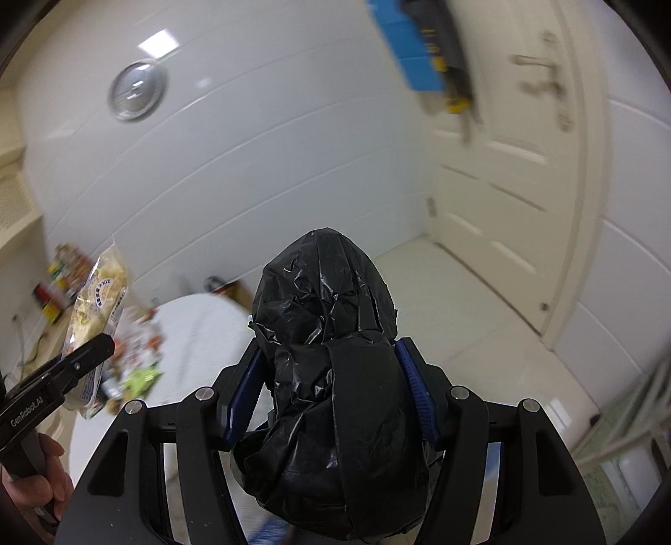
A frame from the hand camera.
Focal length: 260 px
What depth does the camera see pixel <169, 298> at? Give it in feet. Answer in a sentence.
The distance between the lens and pixel <169, 298> is 4.2 ft.

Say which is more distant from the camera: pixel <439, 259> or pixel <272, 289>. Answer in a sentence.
Between pixel <439, 259> and pixel <272, 289>, the greater distance from the camera belongs to pixel <439, 259>.

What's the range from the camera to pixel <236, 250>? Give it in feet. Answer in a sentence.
From the viewpoint of this photo, pixel <236, 250> is 4.1 ft away.

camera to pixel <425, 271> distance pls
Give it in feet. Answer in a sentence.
Pixel <425, 271> sits 4.2 ft from the camera.

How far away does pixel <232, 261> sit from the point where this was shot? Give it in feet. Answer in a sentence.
The depth at pixel <232, 261> is 4.2 ft.

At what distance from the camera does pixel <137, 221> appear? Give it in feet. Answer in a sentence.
From the viewpoint of this photo, pixel <137, 221> is 3.3 ft away.

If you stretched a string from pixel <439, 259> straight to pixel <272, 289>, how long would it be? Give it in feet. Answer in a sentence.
The distance from pixel <439, 259> to pixel <272, 289> is 4.5 ft.

